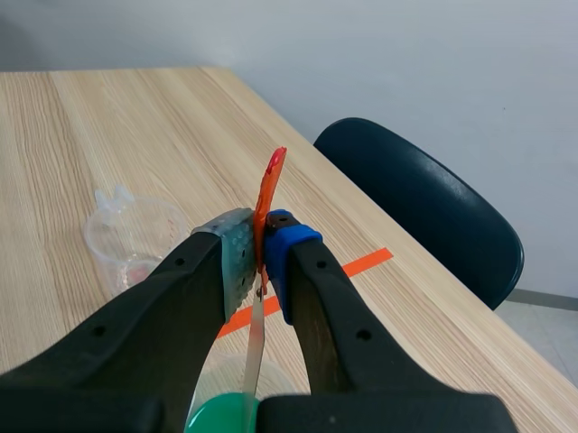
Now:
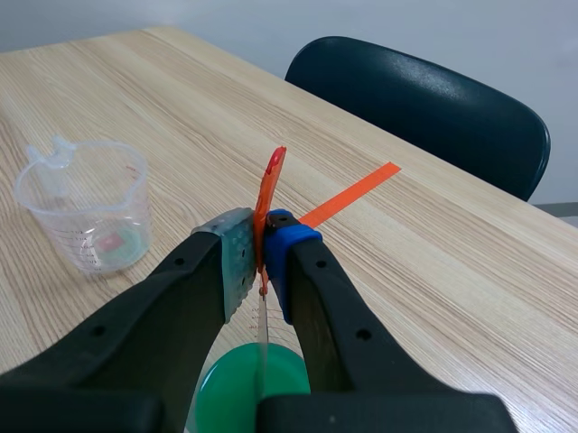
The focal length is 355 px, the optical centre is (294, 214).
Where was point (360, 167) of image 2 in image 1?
[359, 247]
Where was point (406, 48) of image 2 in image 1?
[431, 128]
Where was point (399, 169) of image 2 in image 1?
[391, 256]
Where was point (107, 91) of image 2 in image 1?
[159, 126]
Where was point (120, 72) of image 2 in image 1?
[174, 109]
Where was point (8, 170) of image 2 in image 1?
[69, 188]
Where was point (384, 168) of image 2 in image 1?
[378, 252]
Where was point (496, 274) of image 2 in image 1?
[447, 372]
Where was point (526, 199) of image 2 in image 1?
[494, 308]
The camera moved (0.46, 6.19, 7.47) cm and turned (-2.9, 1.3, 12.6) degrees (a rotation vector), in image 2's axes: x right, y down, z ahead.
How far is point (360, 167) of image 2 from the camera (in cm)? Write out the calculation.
Same point in image 1: (359, 247)
Lens distortion: small
With the camera's turn undone = (359, 247) rotated by (2.9, -1.3, -12.6) degrees = (354, 215)
Shift in y = 215 - 167 = 48 px
Pixels from centre = 215 - 214 = 1 px
Depth = (focal length · move down - pixels from centre · move ahead) / shift = (355 · 6.19 - 1 · 7.47) / 48 = (2197.45 - 7.47) / 48 = 2189.98 / 48 = 45.6 cm
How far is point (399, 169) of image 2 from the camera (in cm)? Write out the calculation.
Same point in image 1: (391, 256)
Lens distortion: small
With the camera's turn undone = (391, 256) rotated by (2.9, -1.3, -12.6) degrees = (387, 217)
Shift in y = 217 - 169 = 48 px
Pixels from centre = 217 - 214 = 3 px
Depth = (focal length · move down - pixels from centre · move ahead) / shift = (355 · 6.19 - 3 · 7.47) / 48 = (2197.45 - 22.41) / 48 = 2175.04 / 48 = 45.3 cm
